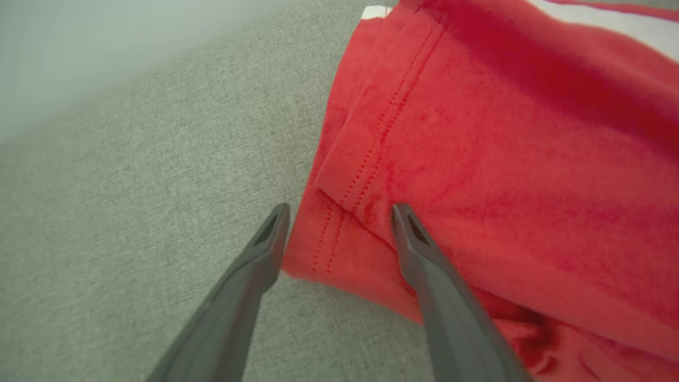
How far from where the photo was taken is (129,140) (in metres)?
0.140

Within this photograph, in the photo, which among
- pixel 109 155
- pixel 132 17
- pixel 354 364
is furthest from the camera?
pixel 132 17

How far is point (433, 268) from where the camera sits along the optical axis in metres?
0.071

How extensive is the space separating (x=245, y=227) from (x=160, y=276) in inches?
1.62

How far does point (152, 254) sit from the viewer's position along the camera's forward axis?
0.361 ft

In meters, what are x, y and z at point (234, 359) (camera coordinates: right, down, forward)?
(-0.025, 0.042, 0.061)

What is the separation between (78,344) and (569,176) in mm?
212

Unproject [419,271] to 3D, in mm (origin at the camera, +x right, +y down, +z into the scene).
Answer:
(23, 25, 74)

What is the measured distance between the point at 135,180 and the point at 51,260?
57 millimetres

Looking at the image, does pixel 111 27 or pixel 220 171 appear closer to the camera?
pixel 220 171

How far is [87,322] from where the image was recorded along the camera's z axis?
10.6cm

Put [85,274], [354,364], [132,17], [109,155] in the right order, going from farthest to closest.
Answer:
[132,17] → [109,155] → [85,274] → [354,364]

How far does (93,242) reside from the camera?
0.390 feet

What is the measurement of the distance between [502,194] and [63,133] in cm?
24.9

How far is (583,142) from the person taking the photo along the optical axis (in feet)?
0.329

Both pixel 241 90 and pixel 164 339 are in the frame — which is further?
pixel 241 90

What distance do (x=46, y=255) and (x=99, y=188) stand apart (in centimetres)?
4.1

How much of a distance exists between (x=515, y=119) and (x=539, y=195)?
0.033 meters

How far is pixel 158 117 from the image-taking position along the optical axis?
5.59 inches

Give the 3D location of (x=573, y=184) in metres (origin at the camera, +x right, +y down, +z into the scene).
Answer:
(0.090, 0.000, 0.095)

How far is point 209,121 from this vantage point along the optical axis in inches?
5.18

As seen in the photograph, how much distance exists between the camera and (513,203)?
0.315 ft

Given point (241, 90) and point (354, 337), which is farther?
point (241, 90)
